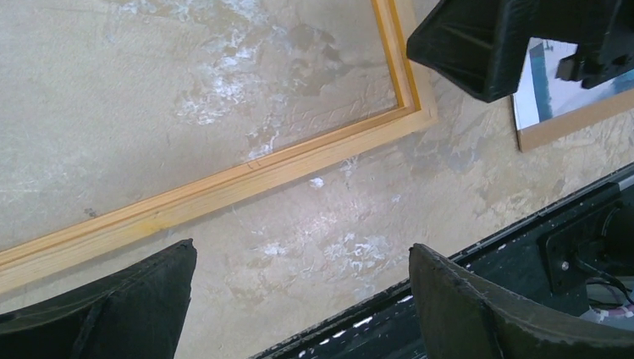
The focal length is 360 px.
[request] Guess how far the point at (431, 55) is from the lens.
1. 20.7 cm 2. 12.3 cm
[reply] 1
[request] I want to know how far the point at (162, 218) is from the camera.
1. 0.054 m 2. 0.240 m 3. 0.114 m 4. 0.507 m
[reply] 2
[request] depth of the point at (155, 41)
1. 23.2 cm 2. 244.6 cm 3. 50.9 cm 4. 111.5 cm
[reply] 1
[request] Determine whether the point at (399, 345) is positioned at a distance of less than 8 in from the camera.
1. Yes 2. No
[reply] 2
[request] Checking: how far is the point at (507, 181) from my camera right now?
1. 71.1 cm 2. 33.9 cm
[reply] 2
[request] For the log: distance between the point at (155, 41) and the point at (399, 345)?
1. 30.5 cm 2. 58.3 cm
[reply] 1
